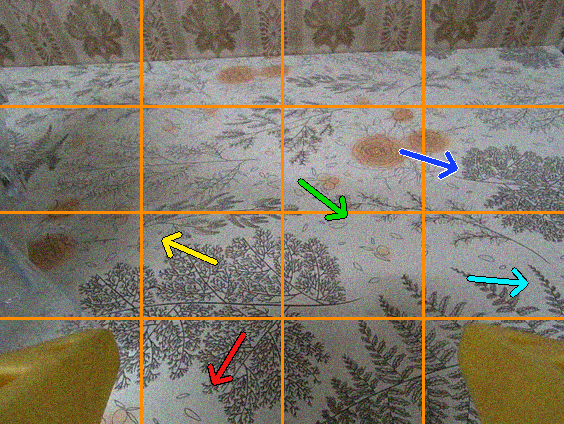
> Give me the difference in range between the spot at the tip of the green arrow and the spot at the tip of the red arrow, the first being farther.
63mm.
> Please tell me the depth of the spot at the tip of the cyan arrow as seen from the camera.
187mm.
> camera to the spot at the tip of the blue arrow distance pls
249mm.
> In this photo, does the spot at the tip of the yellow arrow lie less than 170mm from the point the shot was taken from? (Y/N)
N.
